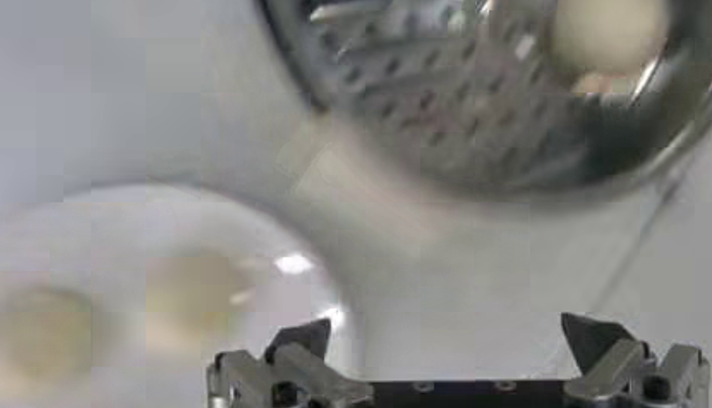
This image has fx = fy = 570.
From where this photo was taken, how far away is the steamer at pixel [388, 62]?
[1] 32.5cm [2] 19.1cm
Answer:
1
Taking 70cm as the threshold, is the surface at [544, 136] beyond it from the camera?
[1] No [2] Yes
Answer:
1
Is the surface at [635, 252] located more distant from the camera compared to the surface at [198, 148]?
[1] No [2] Yes
Answer:
2
Is the surface at [81, 396] at less than 19cm from the camera?
[1] No [2] Yes
Answer:
1
From the camera's point of view, which is nearer: the surface at [18, 294] or the surface at [505, 230]?
[1] the surface at [18, 294] [2] the surface at [505, 230]
Answer:
1
Has the surface at [333, 240] got more than 80cm of space between it and the camera?
[1] No [2] Yes
Answer:
1
Measure the straight-line distance from the surface at [505, 230] to the surface at [544, 136].
[1] 18.9cm [2] 31.2cm [3] 51.4cm
Answer:
1
What's the straight distance from the surface at [81, 396] over to the steamer at pixel [388, 62]?
[1] 219.6cm [2] 64.8cm [3] 119.3cm [4] 35.2cm
Answer:
4
